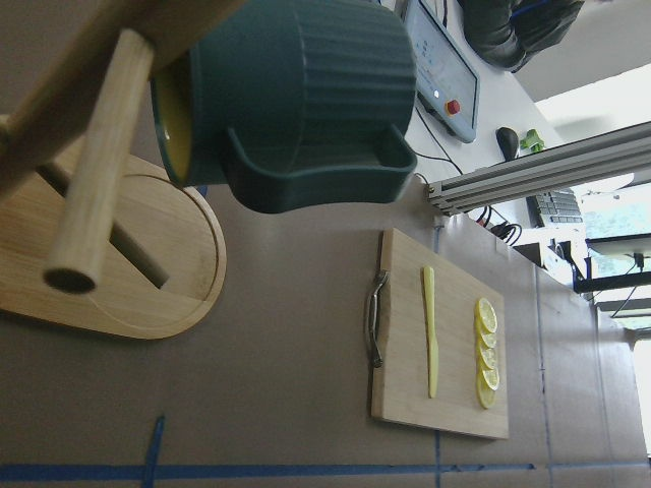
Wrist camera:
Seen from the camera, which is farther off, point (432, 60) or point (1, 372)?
point (432, 60)

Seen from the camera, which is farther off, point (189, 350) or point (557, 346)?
point (557, 346)

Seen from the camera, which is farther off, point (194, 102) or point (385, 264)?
point (385, 264)

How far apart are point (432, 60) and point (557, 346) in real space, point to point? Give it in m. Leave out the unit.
0.664

